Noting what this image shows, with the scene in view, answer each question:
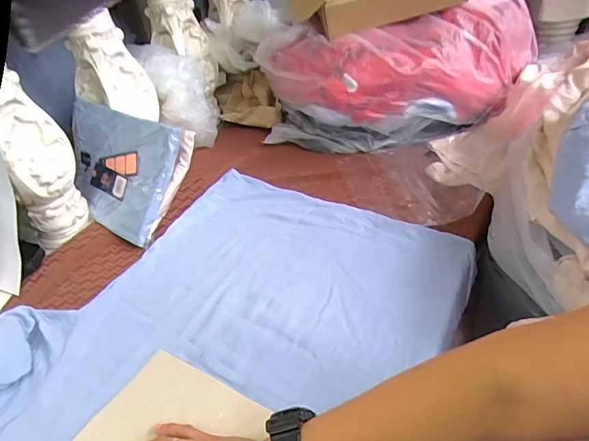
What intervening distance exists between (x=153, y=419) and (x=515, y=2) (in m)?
1.030

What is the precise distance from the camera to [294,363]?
517mm

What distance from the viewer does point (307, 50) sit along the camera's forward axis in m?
0.782

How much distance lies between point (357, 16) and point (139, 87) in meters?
0.459

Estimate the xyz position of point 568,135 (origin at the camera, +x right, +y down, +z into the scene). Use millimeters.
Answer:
(339, -105, 519)

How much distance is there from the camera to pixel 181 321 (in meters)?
0.588

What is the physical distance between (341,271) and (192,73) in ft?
1.717

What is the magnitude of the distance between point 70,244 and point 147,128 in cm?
23.9

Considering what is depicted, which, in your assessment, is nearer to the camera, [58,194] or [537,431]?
[537,431]

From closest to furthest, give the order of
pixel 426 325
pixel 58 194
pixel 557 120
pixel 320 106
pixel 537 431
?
pixel 537 431 < pixel 426 325 < pixel 557 120 < pixel 58 194 < pixel 320 106

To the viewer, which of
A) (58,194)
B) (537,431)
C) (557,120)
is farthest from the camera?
(58,194)

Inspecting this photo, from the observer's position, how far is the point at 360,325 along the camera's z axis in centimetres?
55.1

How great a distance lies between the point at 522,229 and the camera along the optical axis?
562mm

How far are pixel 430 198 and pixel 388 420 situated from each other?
17.89 inches

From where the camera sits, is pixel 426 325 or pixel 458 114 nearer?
pixel 426 325

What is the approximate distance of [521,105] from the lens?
755 mm

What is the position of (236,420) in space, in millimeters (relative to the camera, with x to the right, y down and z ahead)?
(-65, 222, 465)

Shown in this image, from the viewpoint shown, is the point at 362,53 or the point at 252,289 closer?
the point at 252,289

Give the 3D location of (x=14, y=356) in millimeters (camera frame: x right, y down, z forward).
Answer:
(-362, 177, 544)

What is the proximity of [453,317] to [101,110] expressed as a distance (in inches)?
26.71

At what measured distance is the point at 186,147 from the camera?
74.3 centimetres

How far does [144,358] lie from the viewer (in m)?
0.545

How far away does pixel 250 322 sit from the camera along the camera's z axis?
569 mm
